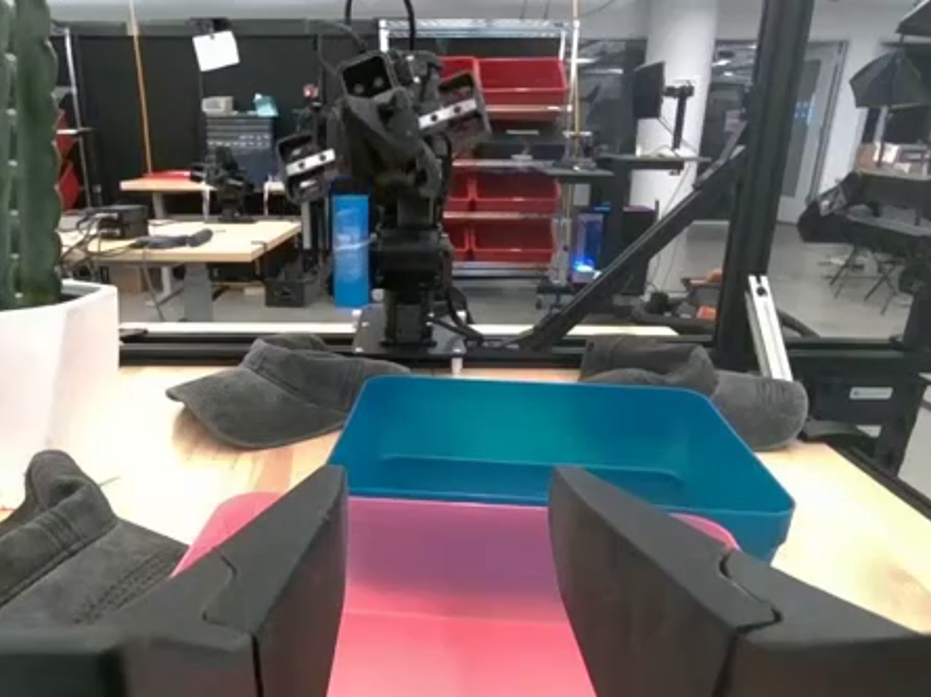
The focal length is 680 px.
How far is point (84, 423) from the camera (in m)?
0.484
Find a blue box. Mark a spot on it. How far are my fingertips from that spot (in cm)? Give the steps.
Where the fingertips would meet: at (453, 502), depth ~ 11.0 cm
Blue box: at (461, 440), depth ~ 54.5 cm
Ahead = object depth - fingertip depth = 54.5 - 11.0 = 43.5 cm
Right of the fingertips ~ 4.6 cm
Down from the fingertips ~ 2.6 cm
Straight-line distance = sqrt(ahead**2 + right**2 + down**2) = sqrt(43.5**2 + 4.6**2 + 2.6**2) = 43.8 cm
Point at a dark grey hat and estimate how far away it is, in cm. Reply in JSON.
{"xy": [275, 400], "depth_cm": 62.0}
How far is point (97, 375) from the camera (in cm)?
48.4
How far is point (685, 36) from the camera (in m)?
3.562
